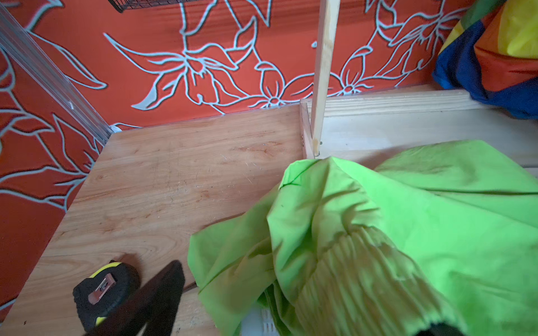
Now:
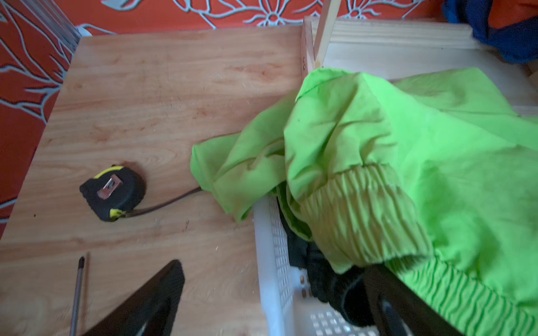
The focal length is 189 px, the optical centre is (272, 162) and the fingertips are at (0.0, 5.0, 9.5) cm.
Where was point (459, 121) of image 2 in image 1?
[465, 207]
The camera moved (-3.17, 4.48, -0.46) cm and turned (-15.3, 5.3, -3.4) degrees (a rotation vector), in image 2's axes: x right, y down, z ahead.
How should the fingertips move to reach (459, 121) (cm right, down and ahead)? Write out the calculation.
Same point in image 1: (465, 207)
Lens distortion: small, but non-square pixels can throw off triangulation
Depth: about 18.5 cm
Right of the camera: about 18.4 cm
Down from the camera: about -3.7 cm
Offset = (right, down, depth) - fingertips = (18.4, -3.7, 18.5) - (0.0, 5.0, 9.5) = (18.4, -8.7, 9.0) cm
Between the fingers? no
